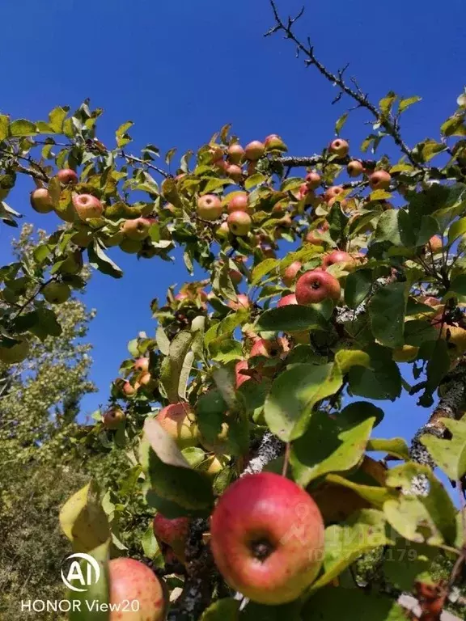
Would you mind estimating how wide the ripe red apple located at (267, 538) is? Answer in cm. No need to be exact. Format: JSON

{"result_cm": 7}

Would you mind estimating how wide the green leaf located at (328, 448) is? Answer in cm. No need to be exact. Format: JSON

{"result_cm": 4}

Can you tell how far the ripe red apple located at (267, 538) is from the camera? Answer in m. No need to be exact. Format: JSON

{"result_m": 0.37}

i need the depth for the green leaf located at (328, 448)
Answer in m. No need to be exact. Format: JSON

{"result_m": 0.40}

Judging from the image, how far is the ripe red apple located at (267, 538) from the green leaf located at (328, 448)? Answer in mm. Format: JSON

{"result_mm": 67}

